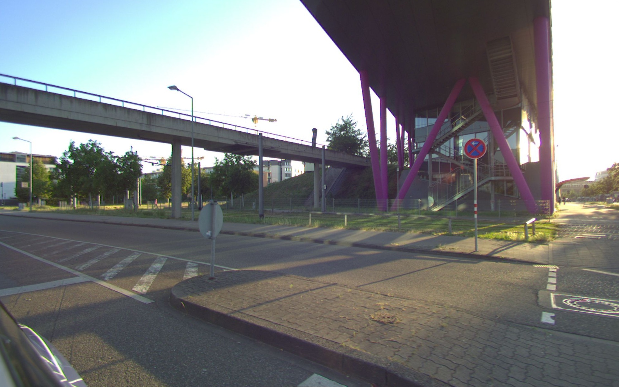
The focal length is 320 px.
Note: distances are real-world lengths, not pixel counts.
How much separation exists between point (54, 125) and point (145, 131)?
4854 millimetres

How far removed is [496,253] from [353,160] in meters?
35.0

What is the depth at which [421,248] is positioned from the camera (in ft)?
31.8

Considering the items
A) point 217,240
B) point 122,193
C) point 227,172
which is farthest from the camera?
point 227,172

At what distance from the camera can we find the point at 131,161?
3106 centimetres

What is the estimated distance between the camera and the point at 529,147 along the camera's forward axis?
35916 mm

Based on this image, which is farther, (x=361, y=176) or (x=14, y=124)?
(x=361, y=176)

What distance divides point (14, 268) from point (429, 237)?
12.0 metres

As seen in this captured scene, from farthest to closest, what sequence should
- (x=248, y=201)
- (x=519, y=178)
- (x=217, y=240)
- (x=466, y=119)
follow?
(x=248, y=201) > (x=466, y=119) > (x=519, y=178) > (x=217, y=240)

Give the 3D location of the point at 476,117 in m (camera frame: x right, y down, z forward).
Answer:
(16.13, -6.80, 30.17)

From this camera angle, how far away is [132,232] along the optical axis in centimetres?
1577

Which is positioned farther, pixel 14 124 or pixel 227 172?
pixel 227 172

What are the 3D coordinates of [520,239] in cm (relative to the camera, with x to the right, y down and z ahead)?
(757, 161, 1127)

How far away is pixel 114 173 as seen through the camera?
31366mm

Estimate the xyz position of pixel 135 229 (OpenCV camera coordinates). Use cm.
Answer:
(-934, 198, 1774)

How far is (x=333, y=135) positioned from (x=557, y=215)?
36.7 meters

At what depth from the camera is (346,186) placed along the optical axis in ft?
146

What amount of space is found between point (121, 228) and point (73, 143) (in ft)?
79.4

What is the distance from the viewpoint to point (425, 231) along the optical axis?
14.2 m

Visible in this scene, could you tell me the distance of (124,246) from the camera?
10.3 m

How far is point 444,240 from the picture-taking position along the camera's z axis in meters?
11.2

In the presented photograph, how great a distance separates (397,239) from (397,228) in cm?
480
